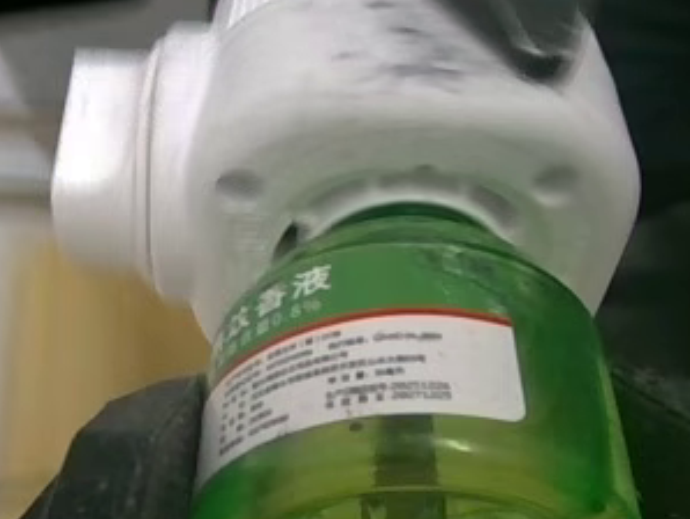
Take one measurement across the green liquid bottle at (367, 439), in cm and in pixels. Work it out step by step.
Actual span ~ 3.6 cm
Edges: (204, 439), (621, 439)
Span in the image = 621 - 204 = 417 px
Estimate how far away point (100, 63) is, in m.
0.111
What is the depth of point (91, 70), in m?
0.109
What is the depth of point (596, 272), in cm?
10.7
